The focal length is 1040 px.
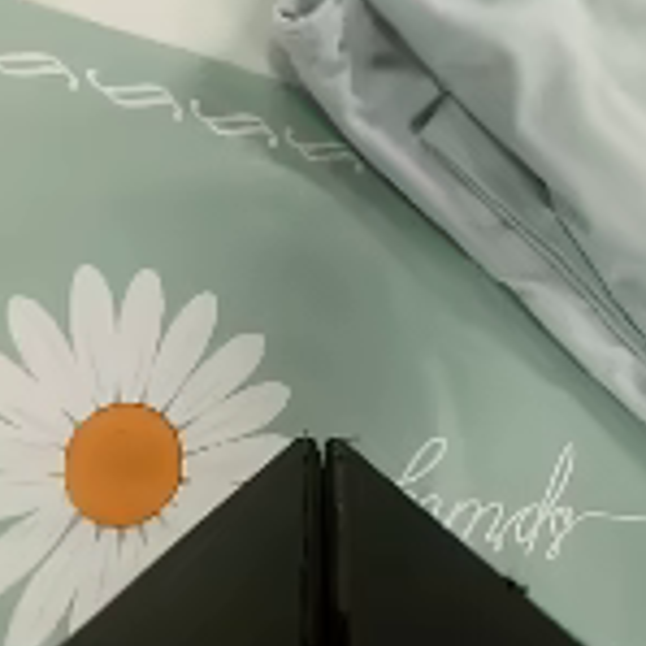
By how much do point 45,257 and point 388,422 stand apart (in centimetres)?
13.3

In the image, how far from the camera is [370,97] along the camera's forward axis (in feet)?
1.22

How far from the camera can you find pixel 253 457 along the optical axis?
34.1cm

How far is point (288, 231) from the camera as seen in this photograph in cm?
35.1

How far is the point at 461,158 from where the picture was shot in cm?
39.1

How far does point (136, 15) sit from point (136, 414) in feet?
0.41

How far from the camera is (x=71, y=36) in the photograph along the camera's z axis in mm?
315

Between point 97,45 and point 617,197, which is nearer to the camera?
point 97,45

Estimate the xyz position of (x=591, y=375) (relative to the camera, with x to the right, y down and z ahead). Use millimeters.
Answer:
(109, 21, 422)

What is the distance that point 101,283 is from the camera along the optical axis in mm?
317

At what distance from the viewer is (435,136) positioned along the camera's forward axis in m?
0.39

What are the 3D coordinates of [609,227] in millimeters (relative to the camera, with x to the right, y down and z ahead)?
(118, -40, 430)

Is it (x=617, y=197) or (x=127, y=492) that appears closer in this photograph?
(x=127, y=492)

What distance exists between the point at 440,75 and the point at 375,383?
11.8 centimetres

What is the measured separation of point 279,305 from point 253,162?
0.05m

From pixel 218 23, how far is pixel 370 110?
0.207ft

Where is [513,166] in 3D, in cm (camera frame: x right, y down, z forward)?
(7.4, -6.1, 40.5)

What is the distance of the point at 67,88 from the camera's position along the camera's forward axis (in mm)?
314

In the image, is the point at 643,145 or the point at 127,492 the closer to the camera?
the point at 127,492

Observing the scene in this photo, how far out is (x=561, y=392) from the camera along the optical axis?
41.3cm

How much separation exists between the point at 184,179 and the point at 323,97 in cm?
6.1
